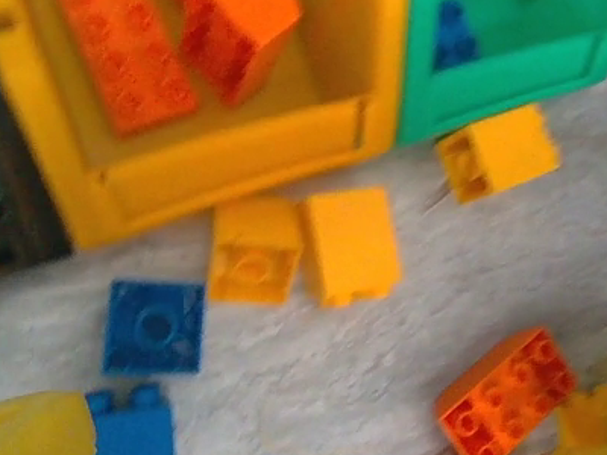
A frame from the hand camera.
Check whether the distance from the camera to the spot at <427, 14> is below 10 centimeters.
nope
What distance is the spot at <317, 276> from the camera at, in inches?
~8.9 inches
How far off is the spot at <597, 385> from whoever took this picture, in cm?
~27.9 centimeters
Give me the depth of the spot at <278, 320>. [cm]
~24.7 centimeters
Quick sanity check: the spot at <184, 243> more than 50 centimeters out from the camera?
nope
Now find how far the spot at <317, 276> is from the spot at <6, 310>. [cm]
~11.0 centimeters
